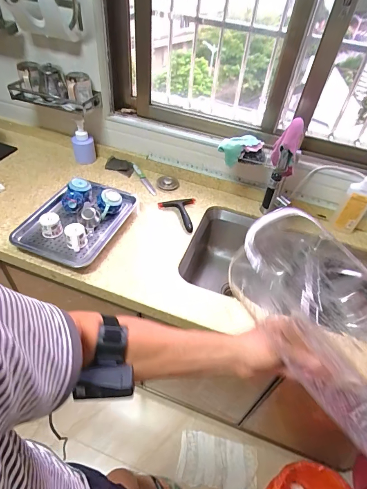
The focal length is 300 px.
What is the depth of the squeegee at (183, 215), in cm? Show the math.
Endpoints: (157, 203), (194, 203)
Physical size ≈ 12.9 cm
Apparent size = 194 - 157 = 37 px
Distance from the camera = focal length * physical size / apparent size = 300 * 12.9 / 37 = 104.6 cm
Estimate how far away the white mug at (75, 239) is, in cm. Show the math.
Endpoints: (72, 223), (79, 251)
Physical size ≈ 8.6 cm
Apparent size = sqrt((79 - 72)^2 + (251 - 223)^2) = 29 px
Distance from the camera = focal length * physical size / apparent size = 300 * 8.6 / 29 = 89.0 cm
